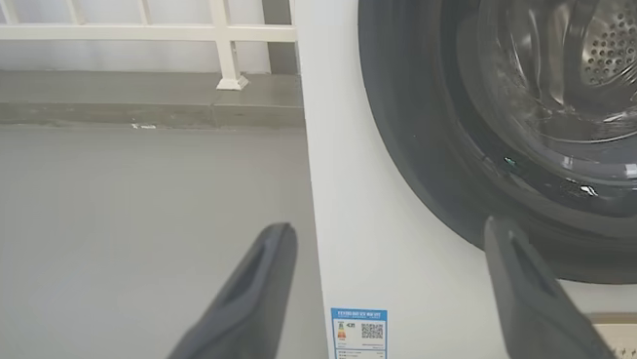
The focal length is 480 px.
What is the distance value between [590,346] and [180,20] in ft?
4.75

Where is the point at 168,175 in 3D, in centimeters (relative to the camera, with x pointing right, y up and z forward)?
(-33.6, 0.9, 116.6)

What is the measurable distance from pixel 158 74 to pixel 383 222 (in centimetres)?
123.1

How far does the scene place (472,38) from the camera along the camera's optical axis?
390mm

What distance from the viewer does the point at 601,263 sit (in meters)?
0.43

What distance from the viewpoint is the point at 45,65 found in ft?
5.15

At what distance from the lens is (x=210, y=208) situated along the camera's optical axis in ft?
3.39

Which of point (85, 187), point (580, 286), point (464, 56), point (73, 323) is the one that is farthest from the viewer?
point (85, 187)

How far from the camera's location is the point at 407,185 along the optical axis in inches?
18.15

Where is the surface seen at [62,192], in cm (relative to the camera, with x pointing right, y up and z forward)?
(-54.1, -2.9, 112.6)

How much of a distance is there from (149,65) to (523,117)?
131.7 cm

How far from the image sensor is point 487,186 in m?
0.42

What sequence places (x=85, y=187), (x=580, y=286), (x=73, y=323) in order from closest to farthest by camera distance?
(x=580, y=286) → (x=73, y=323) → (x=85, y=187)

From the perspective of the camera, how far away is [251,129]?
1366 millimetres

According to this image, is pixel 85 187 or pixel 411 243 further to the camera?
pixel 85 187

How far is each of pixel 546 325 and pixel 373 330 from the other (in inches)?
20.65

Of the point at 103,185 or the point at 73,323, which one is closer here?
the point at 73,323

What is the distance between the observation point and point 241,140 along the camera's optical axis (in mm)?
1303

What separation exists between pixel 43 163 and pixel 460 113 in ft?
3.77

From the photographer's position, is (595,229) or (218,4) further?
(218,4)

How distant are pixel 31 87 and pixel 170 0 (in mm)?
493

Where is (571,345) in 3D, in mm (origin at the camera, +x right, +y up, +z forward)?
(38, -25, 66)

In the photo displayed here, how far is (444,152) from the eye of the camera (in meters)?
0.41
